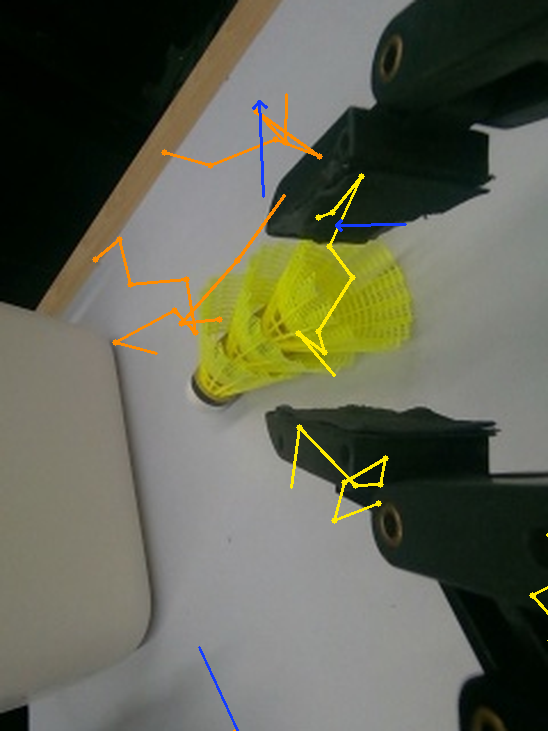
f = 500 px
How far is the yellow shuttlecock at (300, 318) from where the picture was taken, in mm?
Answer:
206
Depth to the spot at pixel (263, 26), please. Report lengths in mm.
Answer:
344
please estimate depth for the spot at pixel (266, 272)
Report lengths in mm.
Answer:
226
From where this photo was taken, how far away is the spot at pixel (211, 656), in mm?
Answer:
266
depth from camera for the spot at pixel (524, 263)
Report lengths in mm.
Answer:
190
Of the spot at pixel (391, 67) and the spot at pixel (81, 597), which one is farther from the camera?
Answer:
spot at pixel (81, 597)
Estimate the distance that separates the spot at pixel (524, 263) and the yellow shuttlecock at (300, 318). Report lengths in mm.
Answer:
89
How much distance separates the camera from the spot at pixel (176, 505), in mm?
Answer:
310
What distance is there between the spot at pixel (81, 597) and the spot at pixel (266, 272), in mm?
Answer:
203
